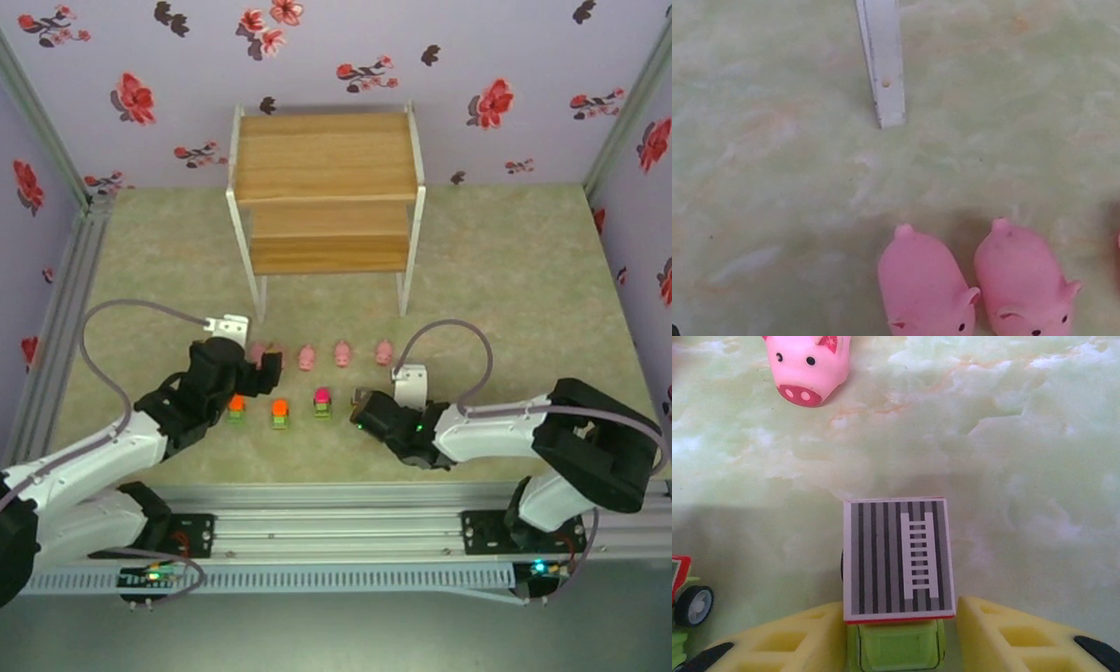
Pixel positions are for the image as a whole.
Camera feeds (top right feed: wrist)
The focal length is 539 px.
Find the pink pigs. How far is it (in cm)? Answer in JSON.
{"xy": [1023, 290], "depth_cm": 18.4}
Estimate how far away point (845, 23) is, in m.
0.28
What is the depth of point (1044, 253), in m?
0.19
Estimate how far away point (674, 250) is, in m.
0.21
